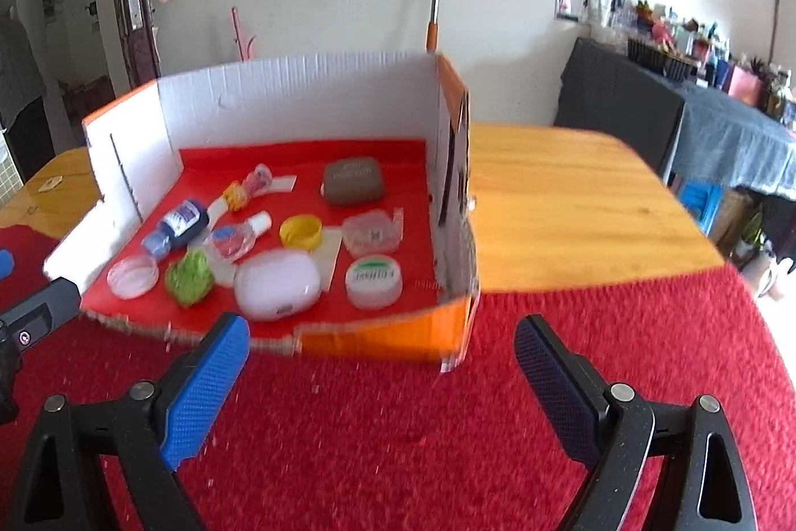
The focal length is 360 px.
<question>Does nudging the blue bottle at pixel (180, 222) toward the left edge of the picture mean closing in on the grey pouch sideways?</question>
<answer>no</answer>
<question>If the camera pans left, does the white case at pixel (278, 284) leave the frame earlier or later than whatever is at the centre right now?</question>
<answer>later</answer>
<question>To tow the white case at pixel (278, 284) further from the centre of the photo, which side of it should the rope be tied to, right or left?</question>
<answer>left</answer>
